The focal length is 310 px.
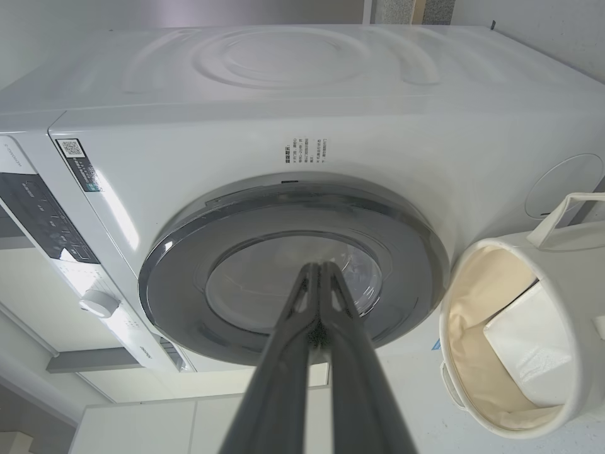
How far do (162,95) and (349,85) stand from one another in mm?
229

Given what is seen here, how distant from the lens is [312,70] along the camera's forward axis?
434mm

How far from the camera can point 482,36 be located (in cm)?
60.3

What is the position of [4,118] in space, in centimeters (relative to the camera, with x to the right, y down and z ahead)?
(-33.3, -12.1, 35.1)

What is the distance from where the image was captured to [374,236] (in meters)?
0.418

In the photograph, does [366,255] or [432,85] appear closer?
[432,85]

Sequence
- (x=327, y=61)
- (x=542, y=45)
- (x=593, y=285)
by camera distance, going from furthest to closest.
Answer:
(x=542, y=45) → (x=327, y=61) → (x=593, y=285)

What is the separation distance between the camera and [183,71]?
0.436 m

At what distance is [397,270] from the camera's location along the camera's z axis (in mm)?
478

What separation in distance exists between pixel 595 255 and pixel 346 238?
30.8cm

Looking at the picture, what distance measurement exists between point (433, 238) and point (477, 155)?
0.118 m

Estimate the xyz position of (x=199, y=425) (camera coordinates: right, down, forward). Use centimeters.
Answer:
(-57.1, 110.2, 173.9)

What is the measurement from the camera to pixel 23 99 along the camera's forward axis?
389 millimetres

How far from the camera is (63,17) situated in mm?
1000

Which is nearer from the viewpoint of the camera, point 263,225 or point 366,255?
point 263,225

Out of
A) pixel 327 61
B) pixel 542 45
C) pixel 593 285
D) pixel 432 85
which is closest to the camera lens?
pixel 593 285

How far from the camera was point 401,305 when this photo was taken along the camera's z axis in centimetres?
52.8

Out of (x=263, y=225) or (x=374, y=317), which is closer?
(x=263, y=225)

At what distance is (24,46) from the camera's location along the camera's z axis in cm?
105.1

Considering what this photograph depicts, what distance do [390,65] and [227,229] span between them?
1.110 feet

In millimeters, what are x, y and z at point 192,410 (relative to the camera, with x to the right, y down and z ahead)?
(-630, 1052, 1804)

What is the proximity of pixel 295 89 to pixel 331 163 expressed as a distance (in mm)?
105

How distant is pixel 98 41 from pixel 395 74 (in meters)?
0.557
